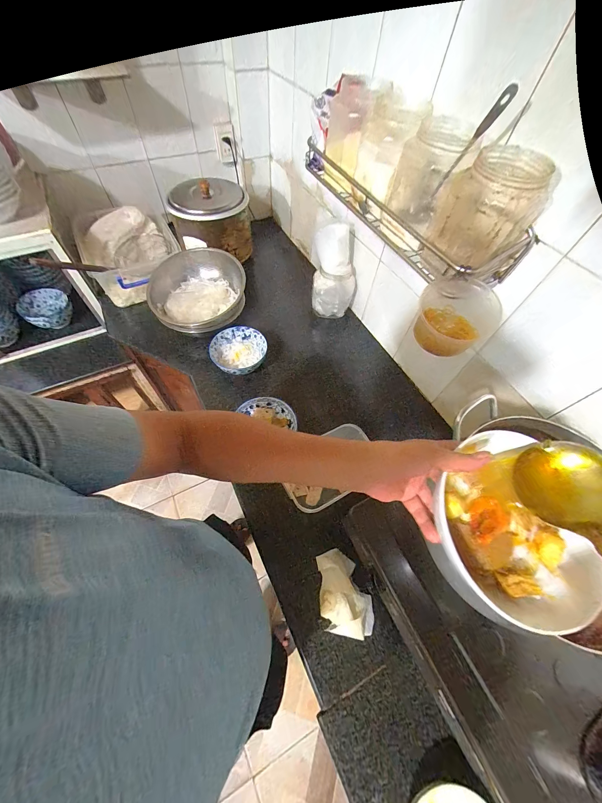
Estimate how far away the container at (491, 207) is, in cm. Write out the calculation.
Opposite edges: (544, 154), (450, 265)
True span ≈ 24.4 cm
Span in pixels = √((544 - 450)² + (265 - 154)²) = 145 px
Focal length ≈ 290 px
Distance = focal length × true span / span in pixels = 290 × 24.4 / 145 = 48.8 cm
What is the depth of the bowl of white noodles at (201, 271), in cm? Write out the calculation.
Opposite edges: (146, 291), (245, 291)
True span ≈ 33.4 cm
Span in pixels = 245 - 146 = 99 px
Distance = focal length × true span / span in pixels = 290 × 33.4 / 99 = 97.8 cm
